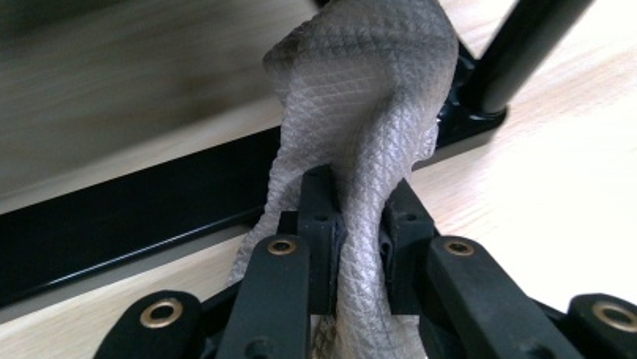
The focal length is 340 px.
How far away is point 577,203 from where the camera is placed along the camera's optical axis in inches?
4.89

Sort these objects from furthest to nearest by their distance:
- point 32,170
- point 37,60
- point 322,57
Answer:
point 37,60 > point 32,170 > point 322,57

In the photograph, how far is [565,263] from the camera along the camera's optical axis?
11.5 centimetres

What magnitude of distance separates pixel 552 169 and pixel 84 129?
0.18 metres

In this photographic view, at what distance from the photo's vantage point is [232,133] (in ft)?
0.43

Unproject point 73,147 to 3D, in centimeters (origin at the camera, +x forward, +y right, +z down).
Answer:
(12.6, -9.1, -1.2)

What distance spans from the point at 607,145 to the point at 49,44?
0.24 m

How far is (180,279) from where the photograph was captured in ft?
0.36

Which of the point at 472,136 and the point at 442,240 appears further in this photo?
the point at 472,136

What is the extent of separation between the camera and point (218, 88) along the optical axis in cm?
14.0

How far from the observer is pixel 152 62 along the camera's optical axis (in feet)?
0.47

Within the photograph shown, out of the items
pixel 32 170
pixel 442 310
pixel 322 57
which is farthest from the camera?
pixel 32 170

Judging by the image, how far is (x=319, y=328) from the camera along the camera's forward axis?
8.4 cm

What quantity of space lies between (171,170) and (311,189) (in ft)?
0.20

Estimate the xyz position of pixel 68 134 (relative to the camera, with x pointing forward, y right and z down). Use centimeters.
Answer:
(12.8, -9.5, -1.7)

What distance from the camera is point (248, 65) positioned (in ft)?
0.48

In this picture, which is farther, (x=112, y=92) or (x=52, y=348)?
(x=112, y=92)

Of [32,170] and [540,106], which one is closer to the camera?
[32,170]

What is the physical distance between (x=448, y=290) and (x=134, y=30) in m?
0.17

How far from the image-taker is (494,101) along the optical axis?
0.411 ft

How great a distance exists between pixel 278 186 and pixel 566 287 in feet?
0.33

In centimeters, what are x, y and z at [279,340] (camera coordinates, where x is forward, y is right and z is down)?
(4.9, -0.6, 2.3)

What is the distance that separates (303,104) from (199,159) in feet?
0.17
